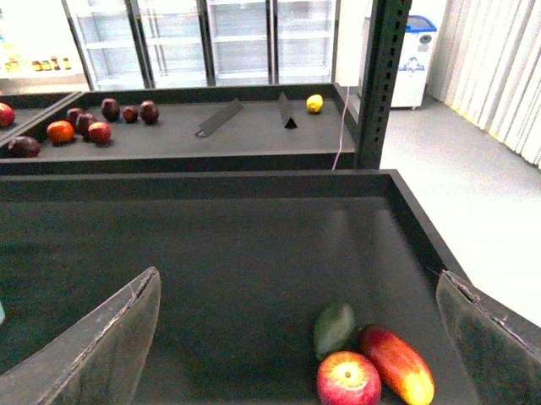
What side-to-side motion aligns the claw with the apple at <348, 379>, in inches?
right: 3.5 inches

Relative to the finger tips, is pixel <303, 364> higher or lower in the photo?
lower

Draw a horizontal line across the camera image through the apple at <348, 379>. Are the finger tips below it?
no

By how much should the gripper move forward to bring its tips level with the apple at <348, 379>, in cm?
17.5 centimeters

